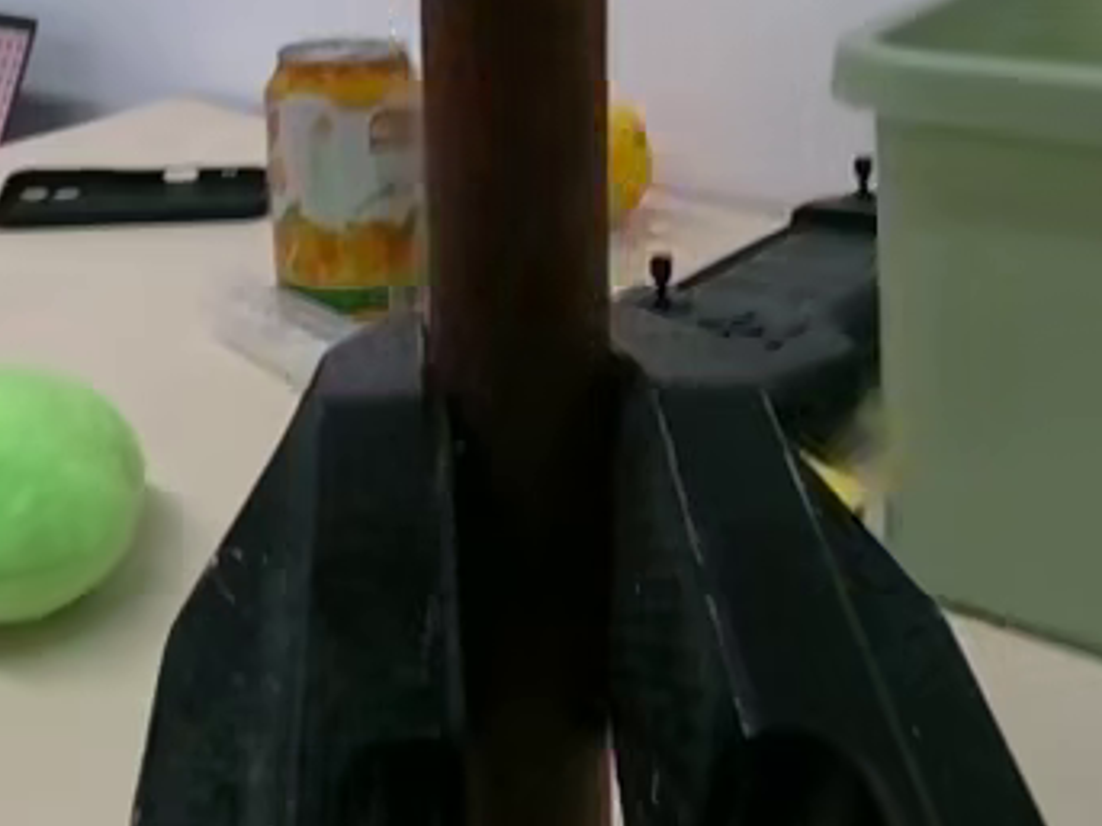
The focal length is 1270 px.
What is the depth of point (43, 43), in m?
1.02
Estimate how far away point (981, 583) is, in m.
0.33
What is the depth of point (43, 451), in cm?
32.6
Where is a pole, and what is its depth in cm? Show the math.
Location: (506, 110)
Edge pixels: (431, 235), (604, 233)
Size in pixels = sqrt((604 - 431)**2 + (235 - 233)**2) = 173 px
Real size ~ 1.1 cm
Depth = focal length * real size / size in pixels = 1270 * 1.1 / 173 = 8.1 cm
